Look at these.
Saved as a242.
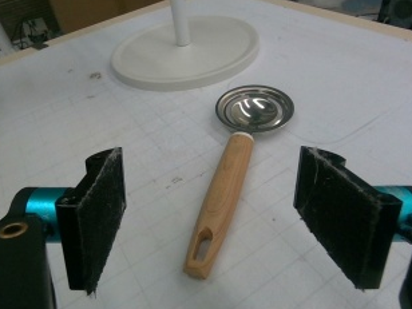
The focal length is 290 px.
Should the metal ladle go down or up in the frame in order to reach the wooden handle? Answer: Down.
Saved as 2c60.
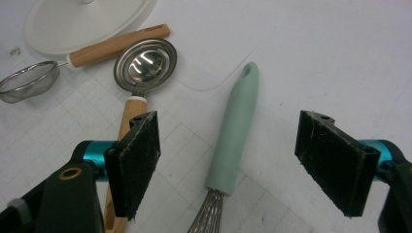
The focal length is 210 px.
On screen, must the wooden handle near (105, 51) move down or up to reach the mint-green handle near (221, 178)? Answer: Down.
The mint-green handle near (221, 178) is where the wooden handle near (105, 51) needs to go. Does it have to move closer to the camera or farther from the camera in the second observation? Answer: Closer.
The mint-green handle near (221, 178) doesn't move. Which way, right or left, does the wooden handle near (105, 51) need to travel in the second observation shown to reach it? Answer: Right.
